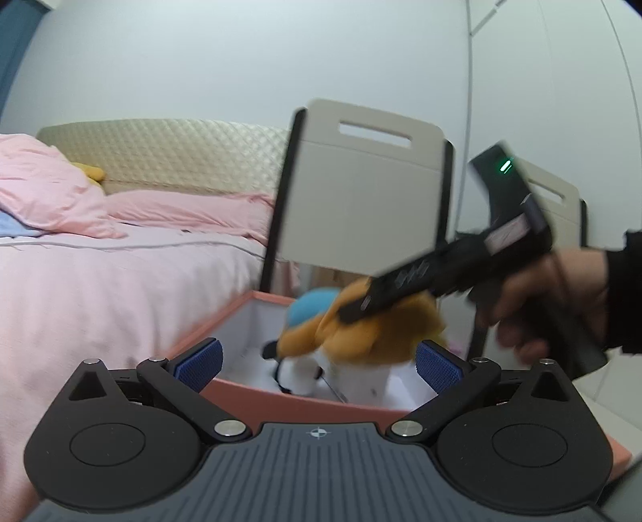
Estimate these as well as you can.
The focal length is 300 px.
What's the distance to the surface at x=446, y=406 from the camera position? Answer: 2.6 in.
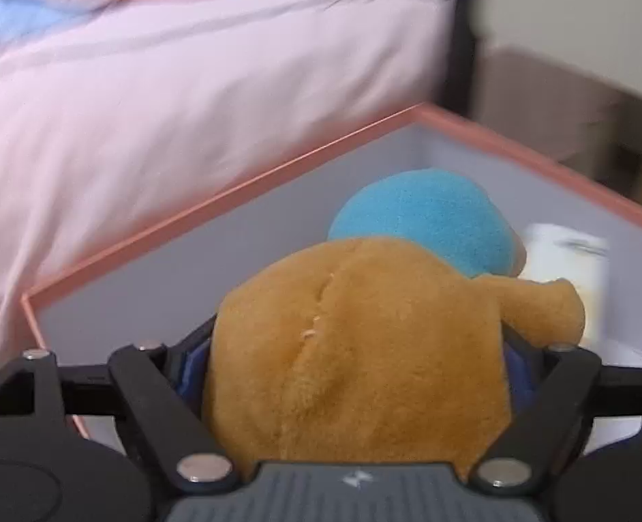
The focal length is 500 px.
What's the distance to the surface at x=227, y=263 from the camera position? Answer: 13.4 in.
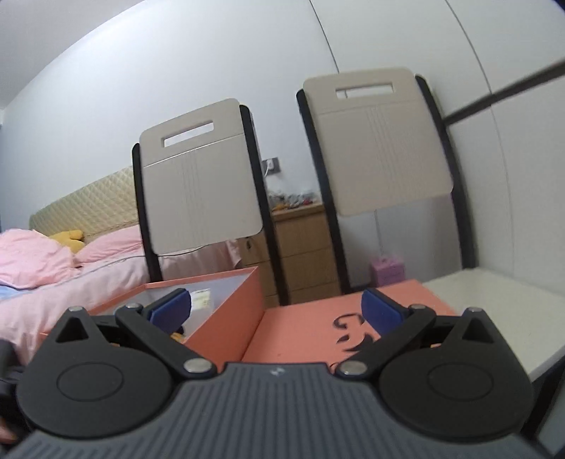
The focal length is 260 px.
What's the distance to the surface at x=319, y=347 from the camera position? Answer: 12.2 in.
